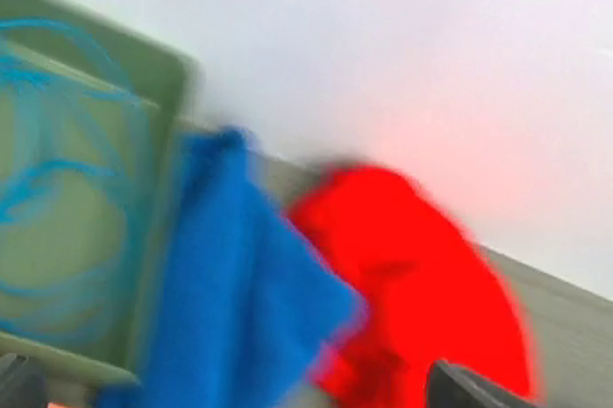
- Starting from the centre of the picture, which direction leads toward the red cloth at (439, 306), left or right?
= right
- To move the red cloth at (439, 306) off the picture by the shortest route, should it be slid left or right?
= right
